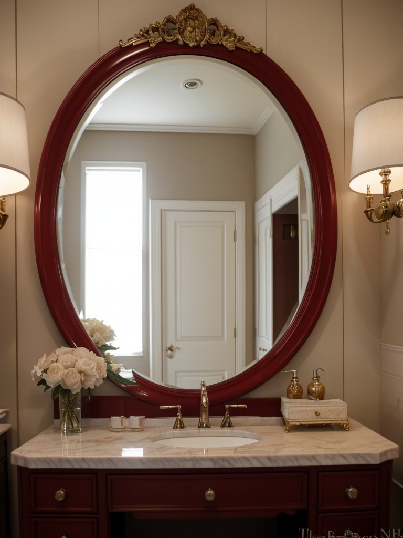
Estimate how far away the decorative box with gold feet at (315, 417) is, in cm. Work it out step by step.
Edges: (282, 414), (347, 414)
Actual span: about 25.1 cm
Span in the image = 347 - 282 = 65 px
Focal length: about 460 px
Depth = focal length * actual span / span in the image = 460 * 25.1 / 65 = 177.6 cm
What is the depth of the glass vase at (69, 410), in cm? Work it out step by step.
Edges: (68, 391), (70, 434)
Actual span: about 16.2 cm
Span in the image = sqrt((70 - 68)^2 + (434 - 391)^2) = 43 px
Depth = focal length * actual span / span in the image = 460 * 16.2 / 43 = 173.3 cm
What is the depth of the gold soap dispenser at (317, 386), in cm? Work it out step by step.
Edges: (316, 368), (316, 400)
Actual span: about 13.0 cm
Span in the image = 400 - 368 = 32 px
Depth = focal length * actual span / span in the image = 460 * 13.0 / 32 = 186.9 cm
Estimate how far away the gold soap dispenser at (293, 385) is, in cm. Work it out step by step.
Edges: (291, 369), (296, 399)
Actual span: about 12.0 cm
Span in the image = sqrt((296 - 291)^2 + (399 - 369)^2) = 30 px
Depth = focal length * actual span / span in the image = 460 * 12.0 / 30 = 184.0 cm
